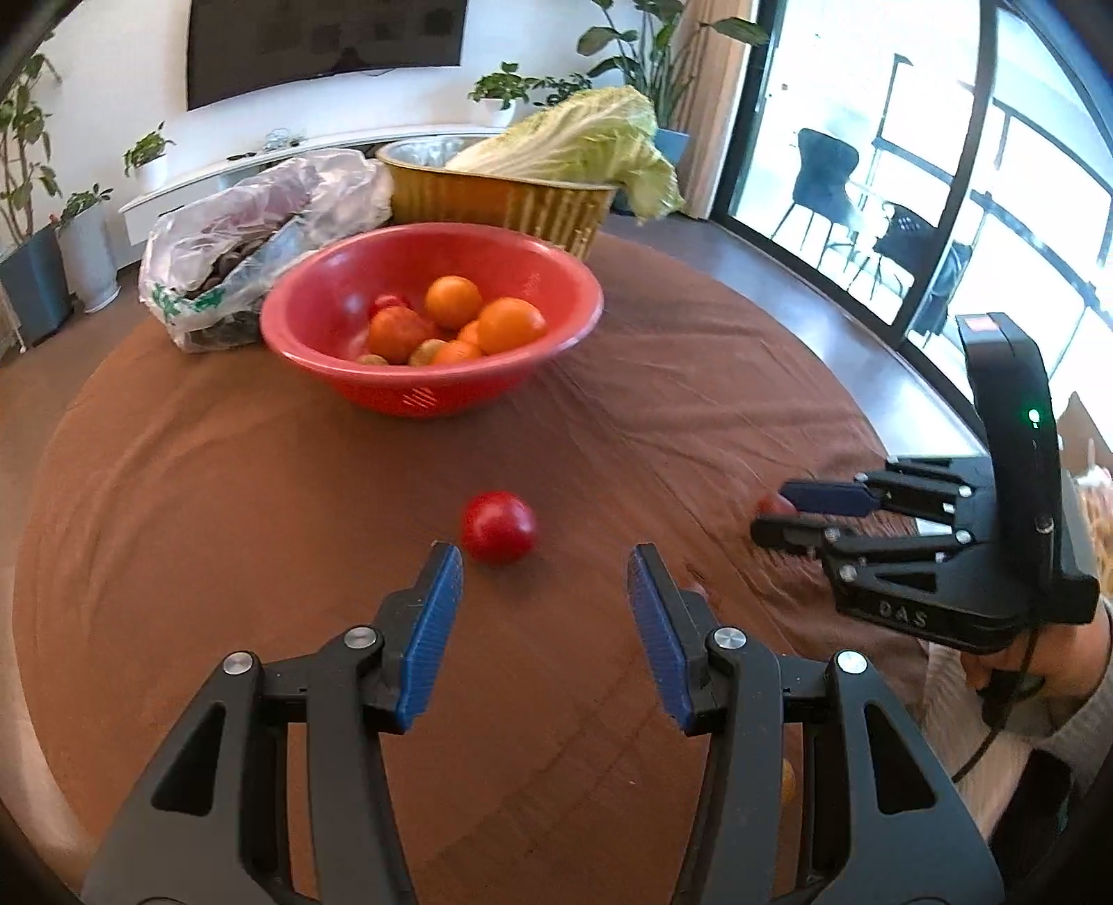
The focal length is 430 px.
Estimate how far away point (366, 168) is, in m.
0.27
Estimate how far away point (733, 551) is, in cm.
19.1
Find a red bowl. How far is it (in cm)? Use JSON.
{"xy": [334, 363], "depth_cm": 16.6}
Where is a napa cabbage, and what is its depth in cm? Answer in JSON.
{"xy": [578, 147], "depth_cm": 28.5}
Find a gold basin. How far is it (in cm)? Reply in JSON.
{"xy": [487, 199], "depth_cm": 28.7}
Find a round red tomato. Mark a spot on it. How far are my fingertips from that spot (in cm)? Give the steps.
Where the fingertips would meet: at (542, 557), depth ≈ 13.1 cm
Round red tomato: at (498, 528), depth ≈ 16.2 cm
Ahead = object depth - fingertip depth = 16.2 - 13.1 = 3.1 cm
Right of the fingertips ≈ -1.7 cm
Down from the fingertips ≈ -0.3 cm
Straight-line distance = √(ahead² + right² + down²) = √(3.1² + (-1.7)² + (-0.3)²) = 3.5 cm
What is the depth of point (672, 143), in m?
1.80
